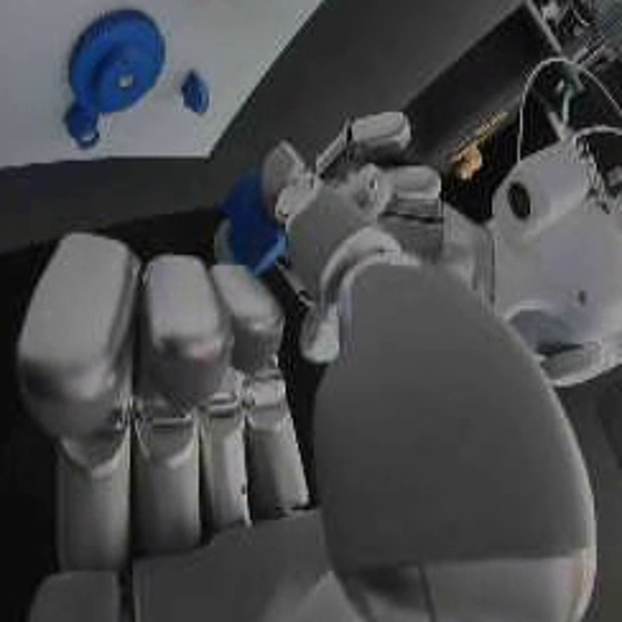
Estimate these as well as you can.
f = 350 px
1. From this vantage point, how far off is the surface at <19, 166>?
Estimated at 17.6 cm.
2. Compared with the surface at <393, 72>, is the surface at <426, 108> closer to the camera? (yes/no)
No.
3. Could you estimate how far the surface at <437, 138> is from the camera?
I'd say 122.6 cm.
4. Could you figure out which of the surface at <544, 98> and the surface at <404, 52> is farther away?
The surface at <544, 98>.
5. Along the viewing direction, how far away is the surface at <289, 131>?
Estimated at 41.7 cm.
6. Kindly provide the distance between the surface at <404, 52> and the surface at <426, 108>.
The distance is about 89.7 cm.
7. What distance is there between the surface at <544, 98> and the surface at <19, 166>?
About 207.0 cm, straight-line.
